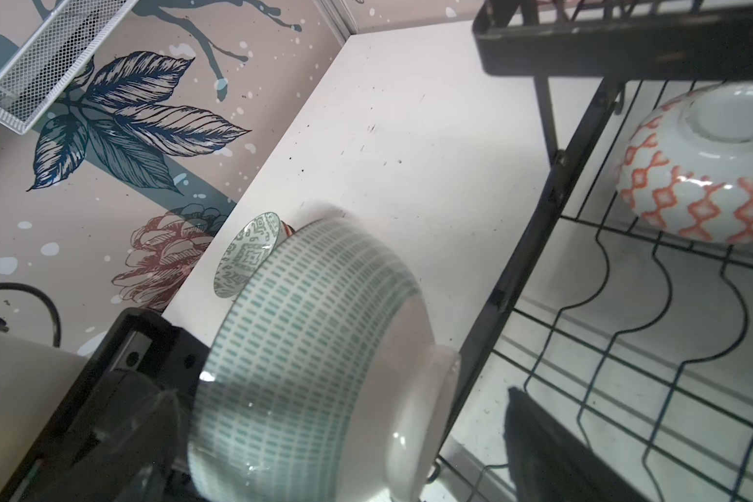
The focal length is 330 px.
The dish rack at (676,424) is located 260 millimetres from the end effector's fingertips.
